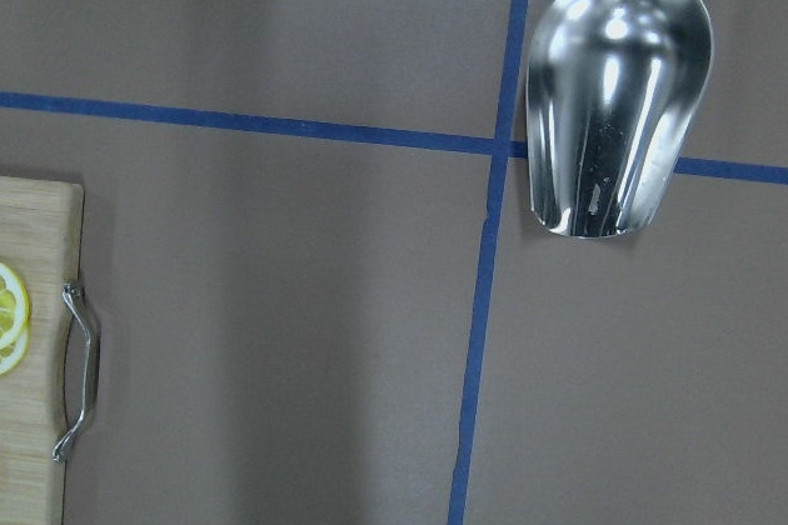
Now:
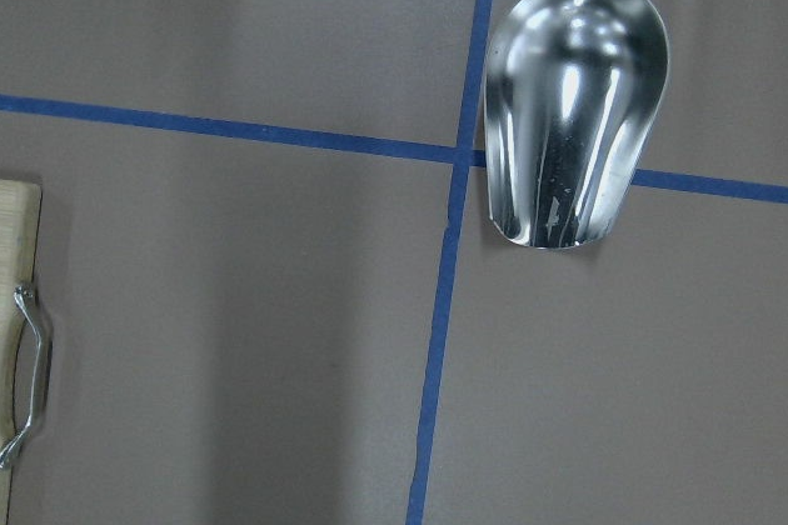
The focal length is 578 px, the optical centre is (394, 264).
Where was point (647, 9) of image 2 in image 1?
out of view
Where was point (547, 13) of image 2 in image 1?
[588, 2]
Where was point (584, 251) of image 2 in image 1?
[624, 240]
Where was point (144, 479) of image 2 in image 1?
[194, 469]
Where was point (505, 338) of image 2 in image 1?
[545, 326]
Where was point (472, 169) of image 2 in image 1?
[510, 160]
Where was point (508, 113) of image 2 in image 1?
[549, 102]
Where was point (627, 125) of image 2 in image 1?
[668, 114]
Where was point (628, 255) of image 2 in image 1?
[667, 242]
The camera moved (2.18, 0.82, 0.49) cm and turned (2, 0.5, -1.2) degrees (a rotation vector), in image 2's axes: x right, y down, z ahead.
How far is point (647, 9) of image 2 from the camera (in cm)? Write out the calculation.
In image 1: out of view, so can't triangulate
Estimated depth ≈ 30.2 cm
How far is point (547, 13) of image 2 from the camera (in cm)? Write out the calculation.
In image 1: (588, 2)
Lens distortion: small
With the camera's turn undone = (588, 2) rotated by (-2, -0.5, 1.2) degrees = (585, 31)
Disparity in x = 585 - 547 = 38 px
Pixels from centre = 585 - 394 = 191 px
Depth = (focal length · move right - pixels from centre · move ahead) / disparity = (578 · 2.18 - 191 · 0.49) / 38 = (1260.04 - 93.59) / 38 = 1166.45 / 38 = 30.7 cm
